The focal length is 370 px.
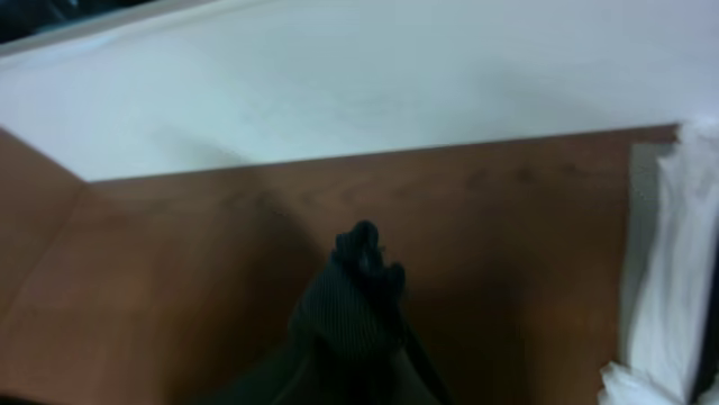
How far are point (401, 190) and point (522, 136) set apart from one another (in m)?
0.247

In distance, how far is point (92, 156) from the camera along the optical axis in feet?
3.074

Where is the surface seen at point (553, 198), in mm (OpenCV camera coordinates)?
(331, -4, 609)

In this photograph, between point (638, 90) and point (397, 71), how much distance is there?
0.378 meters

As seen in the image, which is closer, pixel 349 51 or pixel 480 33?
pixel 480 33

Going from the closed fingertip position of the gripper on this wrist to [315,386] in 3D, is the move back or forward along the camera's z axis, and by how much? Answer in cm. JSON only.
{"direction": "back", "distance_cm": 3.7}

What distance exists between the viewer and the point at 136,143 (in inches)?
33.77

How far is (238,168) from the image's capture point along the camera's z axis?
34.97 inches

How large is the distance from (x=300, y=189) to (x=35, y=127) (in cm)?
66.3

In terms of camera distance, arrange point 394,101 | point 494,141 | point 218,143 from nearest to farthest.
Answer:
point 394,101 → point 494,141 → point 218,143

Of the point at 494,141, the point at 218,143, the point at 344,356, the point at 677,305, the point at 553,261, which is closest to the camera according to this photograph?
the point at 344,356

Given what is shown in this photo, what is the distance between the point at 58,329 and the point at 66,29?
615 millimetres

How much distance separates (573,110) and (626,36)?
0.140 metres

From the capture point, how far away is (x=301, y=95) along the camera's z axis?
66.6cm

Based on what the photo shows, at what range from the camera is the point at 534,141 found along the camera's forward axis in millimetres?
677

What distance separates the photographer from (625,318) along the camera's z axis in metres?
0.485

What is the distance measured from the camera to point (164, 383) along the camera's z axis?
645 mm

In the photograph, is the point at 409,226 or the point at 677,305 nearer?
the point at 677,305

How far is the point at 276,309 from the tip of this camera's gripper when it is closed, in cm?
60.0

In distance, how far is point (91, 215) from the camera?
0.966 metres

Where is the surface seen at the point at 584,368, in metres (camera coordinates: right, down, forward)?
(0.301, 0.220, 0.475)

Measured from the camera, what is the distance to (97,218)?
0.953m

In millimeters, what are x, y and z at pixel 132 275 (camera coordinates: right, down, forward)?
(-499, 165, 807)

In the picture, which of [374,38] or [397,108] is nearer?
[374,38]

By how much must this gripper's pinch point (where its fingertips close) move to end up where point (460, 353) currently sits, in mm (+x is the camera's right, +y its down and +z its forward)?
(152, 188, 435)

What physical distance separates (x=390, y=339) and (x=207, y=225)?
2.690ft

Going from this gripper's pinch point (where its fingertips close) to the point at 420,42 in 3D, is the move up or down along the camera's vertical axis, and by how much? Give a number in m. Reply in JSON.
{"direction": "up", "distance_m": 0.272}
